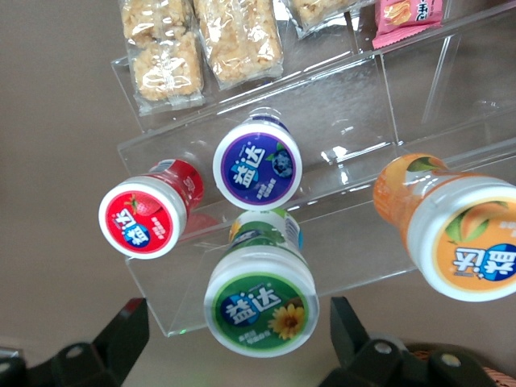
With x right, y down, z forward as the camera axes, give the position of the green gum relative to the gripper's fingertips in centimeters.
Answer:
[0.9, -0.3, -1.1]
